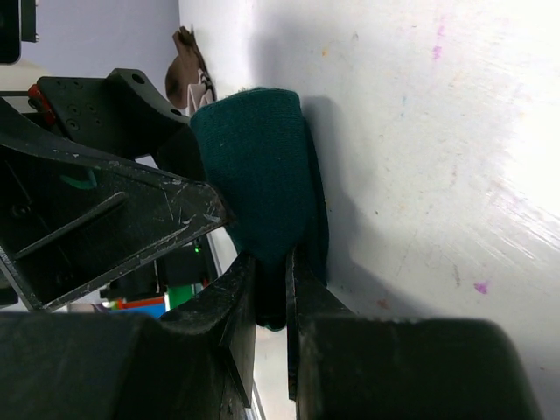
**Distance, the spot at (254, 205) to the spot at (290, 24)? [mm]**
approximately 87 millimeters

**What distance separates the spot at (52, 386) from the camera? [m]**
approximately 0.030 meters

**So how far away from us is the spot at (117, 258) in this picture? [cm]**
approximately 12.9 centimeters

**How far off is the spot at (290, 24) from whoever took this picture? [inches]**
approximately 6.1 inches

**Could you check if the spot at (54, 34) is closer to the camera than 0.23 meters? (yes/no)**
no

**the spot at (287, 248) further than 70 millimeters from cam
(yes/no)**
yes

